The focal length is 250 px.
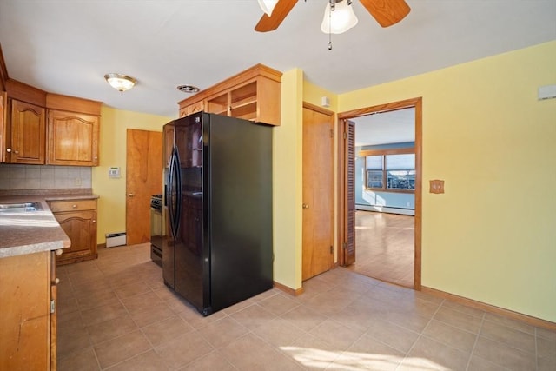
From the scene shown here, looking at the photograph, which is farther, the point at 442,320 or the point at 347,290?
the point at 347,290

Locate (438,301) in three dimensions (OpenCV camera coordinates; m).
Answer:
(1.63, 1.17, 2.52)

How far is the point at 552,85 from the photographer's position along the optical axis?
2027mm

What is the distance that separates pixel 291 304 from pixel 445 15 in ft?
8.73

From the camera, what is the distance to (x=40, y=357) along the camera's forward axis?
45.6 inches

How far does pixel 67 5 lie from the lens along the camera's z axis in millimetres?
1636

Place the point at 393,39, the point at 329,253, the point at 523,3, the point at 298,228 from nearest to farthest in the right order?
the point at 523,3
the point at 393,39
the point at 298,228
the point at 329,253

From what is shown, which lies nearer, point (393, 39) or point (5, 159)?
point (393, 39)

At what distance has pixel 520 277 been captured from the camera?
2.18m

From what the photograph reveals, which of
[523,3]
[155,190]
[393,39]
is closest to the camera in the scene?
[523,3]

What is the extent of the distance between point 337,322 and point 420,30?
2.45 metres

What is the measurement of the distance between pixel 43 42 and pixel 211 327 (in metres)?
2.78

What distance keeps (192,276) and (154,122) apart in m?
3.44

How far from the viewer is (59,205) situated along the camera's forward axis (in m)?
3.33

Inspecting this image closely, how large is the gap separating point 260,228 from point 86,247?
2755 mm

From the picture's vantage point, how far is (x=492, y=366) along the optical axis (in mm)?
1649

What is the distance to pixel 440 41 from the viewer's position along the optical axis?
6.70 ft

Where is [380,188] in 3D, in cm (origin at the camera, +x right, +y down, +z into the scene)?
(370, 13, 901)

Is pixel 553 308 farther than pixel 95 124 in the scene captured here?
No

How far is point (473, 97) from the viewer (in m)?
2.38

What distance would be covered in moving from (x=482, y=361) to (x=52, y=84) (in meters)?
5.09

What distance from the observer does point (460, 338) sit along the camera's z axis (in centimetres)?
193

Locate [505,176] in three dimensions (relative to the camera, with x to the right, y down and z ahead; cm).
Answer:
(205, -8, 224)
